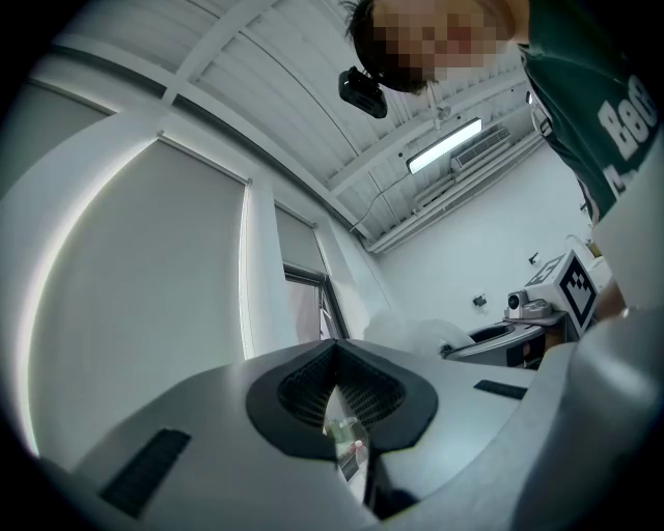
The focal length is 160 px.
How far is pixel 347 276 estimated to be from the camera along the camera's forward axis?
1316mm

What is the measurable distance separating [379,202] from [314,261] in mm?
1433

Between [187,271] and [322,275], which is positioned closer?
[187,271]

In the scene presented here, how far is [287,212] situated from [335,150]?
2.540ft

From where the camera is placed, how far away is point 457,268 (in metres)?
1.96

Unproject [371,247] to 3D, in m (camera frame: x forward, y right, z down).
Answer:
(2.404, 0.605, -0.278)

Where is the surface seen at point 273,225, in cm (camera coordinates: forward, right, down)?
(78.7, -31.7, -21.0)

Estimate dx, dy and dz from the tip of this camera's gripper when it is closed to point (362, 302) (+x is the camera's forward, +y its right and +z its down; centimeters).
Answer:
(107.1, 21.8, 23.5)

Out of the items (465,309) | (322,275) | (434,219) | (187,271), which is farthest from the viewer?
(434,219)

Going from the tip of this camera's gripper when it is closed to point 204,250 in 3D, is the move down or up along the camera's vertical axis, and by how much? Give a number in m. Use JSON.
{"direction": "up", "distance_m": 0.118}

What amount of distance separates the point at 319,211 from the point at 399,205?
1.47 meters

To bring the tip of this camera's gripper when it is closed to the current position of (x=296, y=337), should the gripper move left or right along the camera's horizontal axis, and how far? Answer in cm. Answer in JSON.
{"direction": "left", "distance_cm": 14.0}

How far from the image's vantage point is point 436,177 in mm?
1957

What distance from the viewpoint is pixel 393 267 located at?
2.52 m

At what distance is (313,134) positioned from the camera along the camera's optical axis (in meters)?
1.15

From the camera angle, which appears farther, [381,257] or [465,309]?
[381,257]

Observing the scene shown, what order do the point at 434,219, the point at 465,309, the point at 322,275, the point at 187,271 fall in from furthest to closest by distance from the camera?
the point at 434,219 > the point at 465,309 > the point at 322,275 > the point at 187,271

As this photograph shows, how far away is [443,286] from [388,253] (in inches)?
40.93

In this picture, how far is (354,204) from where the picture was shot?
2.03 metres

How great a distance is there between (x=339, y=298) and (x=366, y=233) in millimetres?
1341

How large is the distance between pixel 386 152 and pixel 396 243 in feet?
4.97

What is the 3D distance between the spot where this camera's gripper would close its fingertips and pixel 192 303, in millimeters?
615

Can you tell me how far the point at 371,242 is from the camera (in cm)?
249.1

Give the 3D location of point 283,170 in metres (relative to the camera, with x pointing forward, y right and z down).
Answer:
(1.334, -0.475, -0.909)

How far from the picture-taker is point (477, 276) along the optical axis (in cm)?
176.4

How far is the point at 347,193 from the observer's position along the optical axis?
184.1cm

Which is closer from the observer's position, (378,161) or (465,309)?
(378,161)
